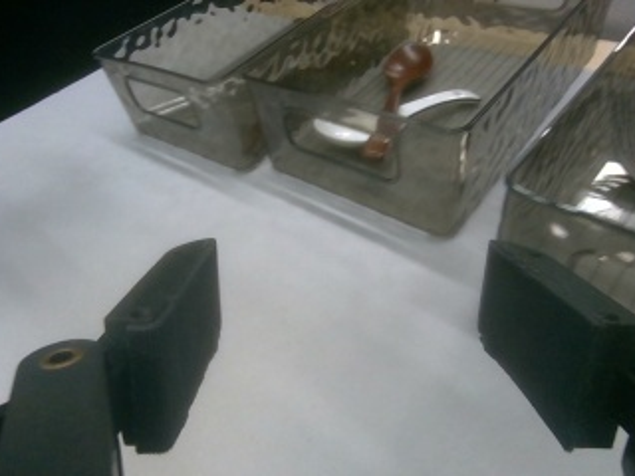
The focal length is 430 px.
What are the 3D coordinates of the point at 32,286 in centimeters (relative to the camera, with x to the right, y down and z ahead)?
(-19.1, 3.3, 28.5)

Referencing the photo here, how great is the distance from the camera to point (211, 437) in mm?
200

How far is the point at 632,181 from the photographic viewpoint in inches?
10.27

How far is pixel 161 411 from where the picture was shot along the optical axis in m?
0.067

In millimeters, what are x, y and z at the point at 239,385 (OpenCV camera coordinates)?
(-39, 74, 215)

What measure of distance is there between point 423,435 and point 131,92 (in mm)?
331

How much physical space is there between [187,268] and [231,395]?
150 mm

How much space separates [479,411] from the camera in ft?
0.621

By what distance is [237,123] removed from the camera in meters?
0.301

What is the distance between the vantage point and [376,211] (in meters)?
0.282

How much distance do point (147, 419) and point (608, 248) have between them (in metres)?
0.162

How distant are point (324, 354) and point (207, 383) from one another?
0.061 meters

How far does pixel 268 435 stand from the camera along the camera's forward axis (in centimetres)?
19.6

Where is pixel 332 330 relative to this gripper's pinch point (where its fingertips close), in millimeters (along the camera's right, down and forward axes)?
(1, 42, 115)

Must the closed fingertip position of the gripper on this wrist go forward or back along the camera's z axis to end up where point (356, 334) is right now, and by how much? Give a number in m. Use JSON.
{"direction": "forward", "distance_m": 0.112}

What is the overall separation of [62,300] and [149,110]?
0.170 meters

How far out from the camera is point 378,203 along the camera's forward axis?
0.887 feet

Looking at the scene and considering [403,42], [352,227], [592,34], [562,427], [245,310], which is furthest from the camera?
[403,42]

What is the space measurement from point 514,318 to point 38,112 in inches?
20.96

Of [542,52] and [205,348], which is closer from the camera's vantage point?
[205,348]

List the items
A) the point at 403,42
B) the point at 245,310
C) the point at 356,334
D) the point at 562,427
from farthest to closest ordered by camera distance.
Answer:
the point at 403,42 → the point at 245,310 → the point at 356,334 → the point at 562,427

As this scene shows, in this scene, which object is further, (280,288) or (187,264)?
(280,288)

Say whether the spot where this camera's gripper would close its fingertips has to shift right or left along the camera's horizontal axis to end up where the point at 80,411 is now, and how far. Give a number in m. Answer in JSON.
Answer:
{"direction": "left", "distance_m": 0.036}

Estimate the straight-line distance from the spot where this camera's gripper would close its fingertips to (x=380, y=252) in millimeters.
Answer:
149

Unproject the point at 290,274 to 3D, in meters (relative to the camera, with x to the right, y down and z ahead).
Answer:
(-0.016, 0.022, 0.257)

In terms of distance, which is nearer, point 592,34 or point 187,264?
point 187,264

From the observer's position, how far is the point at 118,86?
35.9cm
